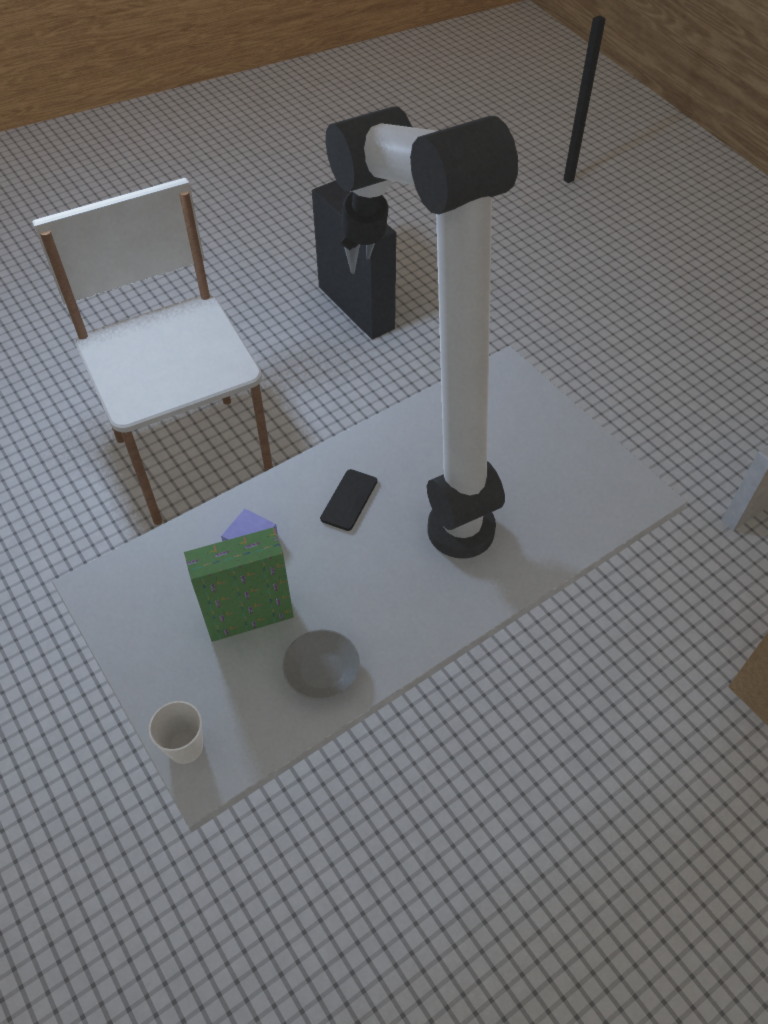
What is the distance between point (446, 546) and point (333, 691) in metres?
0.375

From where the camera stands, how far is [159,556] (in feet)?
5.832

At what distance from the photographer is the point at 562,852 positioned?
2144 mm

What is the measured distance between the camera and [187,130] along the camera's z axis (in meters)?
4.067

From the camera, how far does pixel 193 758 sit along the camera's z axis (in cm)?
151.3

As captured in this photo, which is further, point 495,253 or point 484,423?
point 495,253

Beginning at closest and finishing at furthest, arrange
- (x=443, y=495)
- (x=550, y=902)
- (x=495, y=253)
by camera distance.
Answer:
1. (x=443, y=495)
2. (x=550, y=902)
3. (x=495, y=253)

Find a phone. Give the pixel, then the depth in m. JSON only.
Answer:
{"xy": [348, 500], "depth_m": 1.852}

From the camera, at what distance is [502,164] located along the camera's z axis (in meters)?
1.209

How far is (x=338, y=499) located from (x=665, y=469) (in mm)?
1436

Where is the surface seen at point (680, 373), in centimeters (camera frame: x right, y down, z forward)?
(105.8, -49.4, 312.4)

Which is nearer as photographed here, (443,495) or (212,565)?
(212,565)

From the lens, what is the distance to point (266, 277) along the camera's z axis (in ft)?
11.283

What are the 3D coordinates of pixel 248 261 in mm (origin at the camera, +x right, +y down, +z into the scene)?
(-541, -1000, 3498)

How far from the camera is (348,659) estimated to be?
1628 millimetres

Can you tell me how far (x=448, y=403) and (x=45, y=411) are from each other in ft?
6.480

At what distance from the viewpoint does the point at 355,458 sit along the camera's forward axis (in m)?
1.931

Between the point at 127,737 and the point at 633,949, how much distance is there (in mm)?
1353

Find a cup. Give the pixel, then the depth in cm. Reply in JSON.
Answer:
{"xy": [177, 731], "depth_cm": 154.5}
